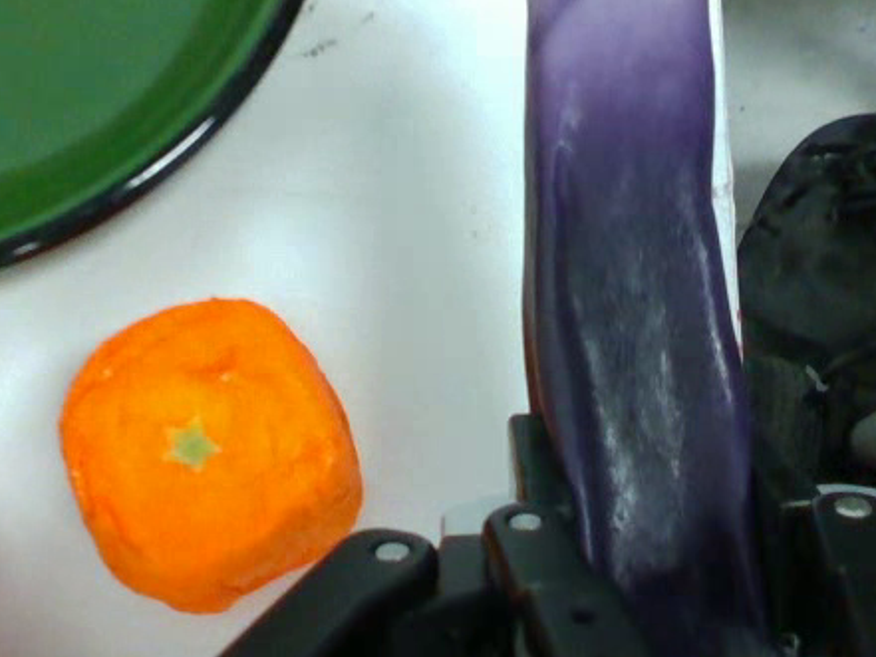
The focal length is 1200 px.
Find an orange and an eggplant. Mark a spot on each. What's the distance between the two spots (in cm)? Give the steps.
Orange: at (209, 451), depth ≈ 22.5 cm
Eggplant: at (636, 320), depth ≈ 17.1 cm
Gap in the image plane ≈ 7.5 cm
Depth gap = 22.5 − 17.1 = 5.4 cm
Total distance = √(gap in the image plane² + depth gap²) = √(7.5² + 5.4²) = 9.2 cm
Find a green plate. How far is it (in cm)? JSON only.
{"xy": [30, 84], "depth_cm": 28.9}
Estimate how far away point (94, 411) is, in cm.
22.6
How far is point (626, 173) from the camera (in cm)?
17.6
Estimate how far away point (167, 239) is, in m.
0.287
